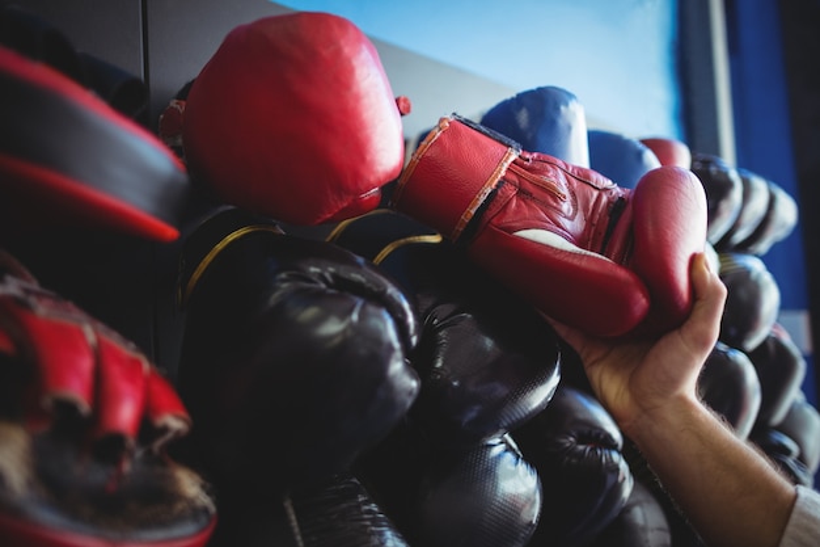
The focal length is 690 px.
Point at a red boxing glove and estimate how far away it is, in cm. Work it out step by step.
Location: (561, 228)
Edge pixels: (406, 168), (689, 283)
Apparent size = √((689 − 406)² + (283 − 168)²) = 305 px
True size ≈ 27.9 cm
Depth = focal length × true size / apparent size = 690 × 27.9 / 305 = 63.1 cm
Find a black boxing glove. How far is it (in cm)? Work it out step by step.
Location: (288, 356)
Edge pixels: (254, 217), (315, 479)
Apparent size = √((315 − 254)² + (479 − 217)²) = 269 px
True size ≈ 18.8 cm
Depth = focal length × true size / apparent size = 690 × 18.8 / 269 = 48.2 cm
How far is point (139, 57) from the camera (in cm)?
71.3
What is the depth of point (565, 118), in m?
0.760
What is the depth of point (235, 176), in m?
0.533
